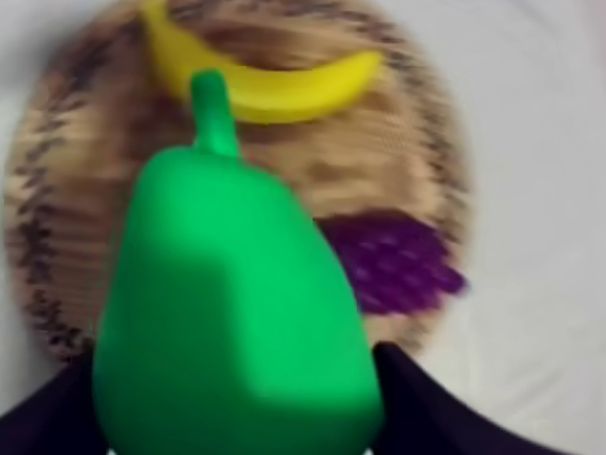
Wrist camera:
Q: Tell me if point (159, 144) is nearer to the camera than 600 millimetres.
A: yes
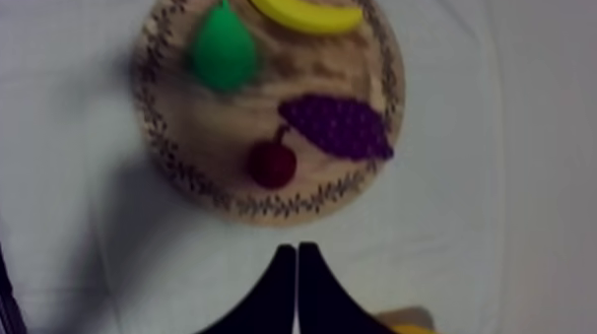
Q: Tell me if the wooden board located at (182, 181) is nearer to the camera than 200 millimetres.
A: no
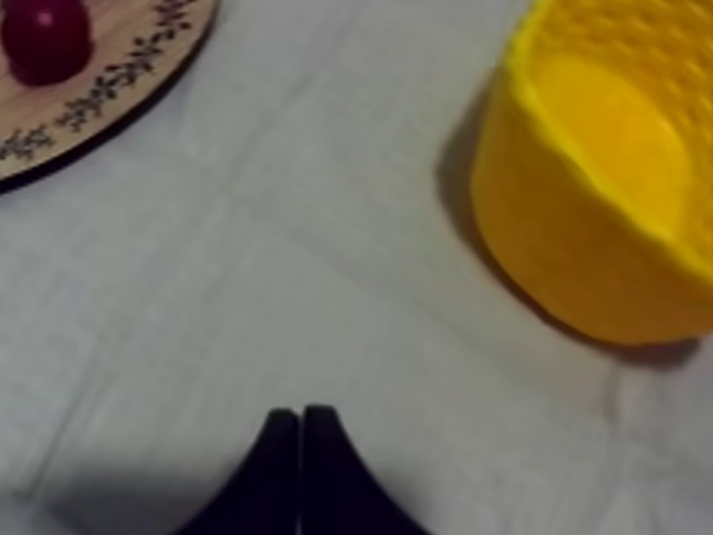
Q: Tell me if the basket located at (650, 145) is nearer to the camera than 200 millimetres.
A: no
